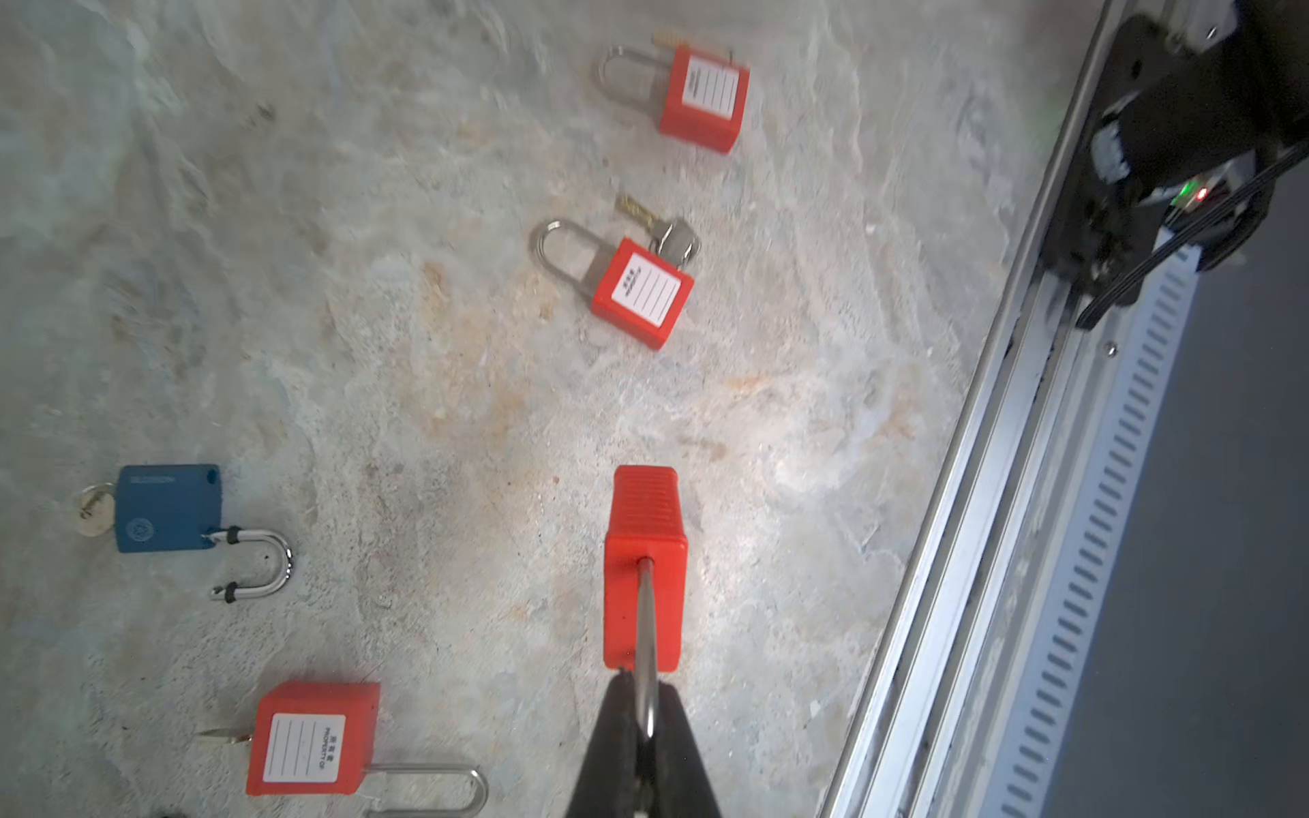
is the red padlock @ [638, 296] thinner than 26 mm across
No
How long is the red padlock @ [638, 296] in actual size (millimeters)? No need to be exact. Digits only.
93
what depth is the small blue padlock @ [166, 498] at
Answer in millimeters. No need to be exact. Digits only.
212
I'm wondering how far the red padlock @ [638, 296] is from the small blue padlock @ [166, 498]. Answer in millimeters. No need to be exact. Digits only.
242
